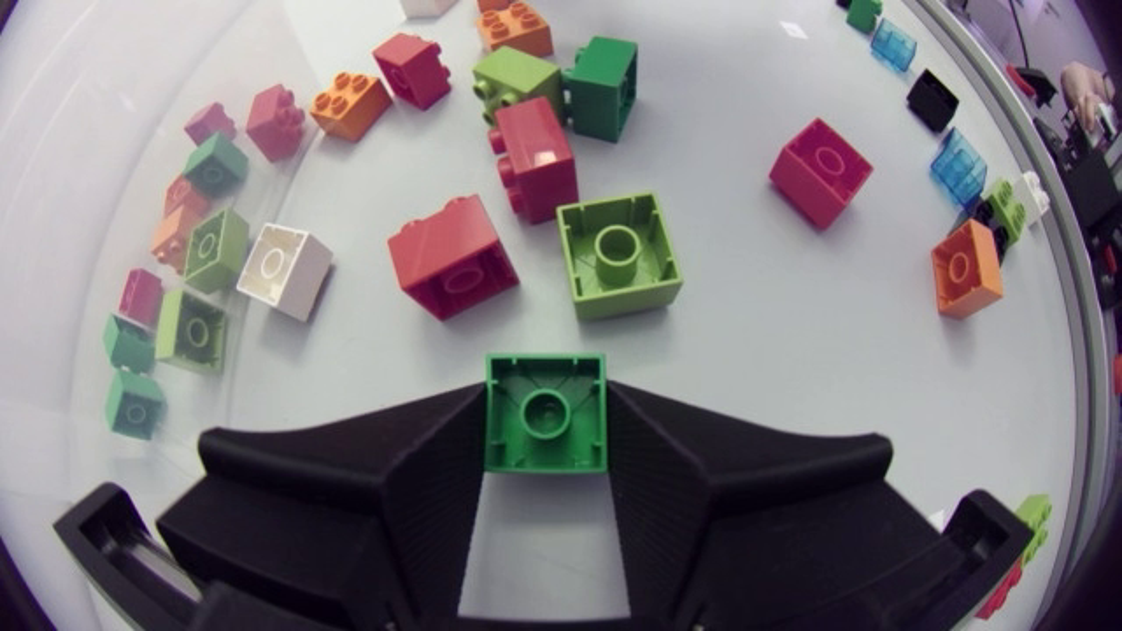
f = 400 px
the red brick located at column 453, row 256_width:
3 cm
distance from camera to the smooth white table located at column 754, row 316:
12 cm
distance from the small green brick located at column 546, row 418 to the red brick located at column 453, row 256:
5 cm
